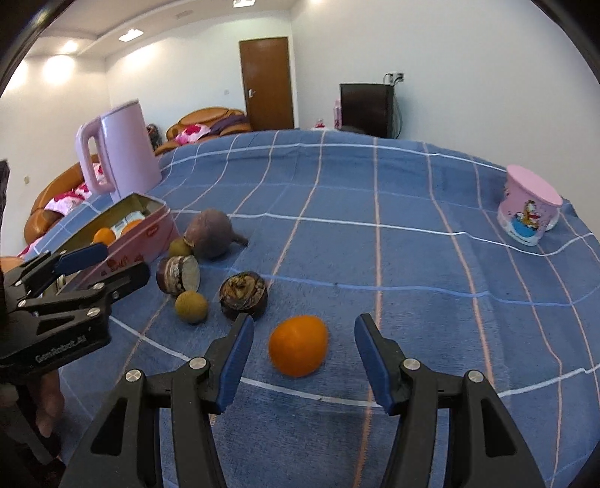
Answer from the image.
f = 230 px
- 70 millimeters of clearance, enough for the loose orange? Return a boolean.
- True
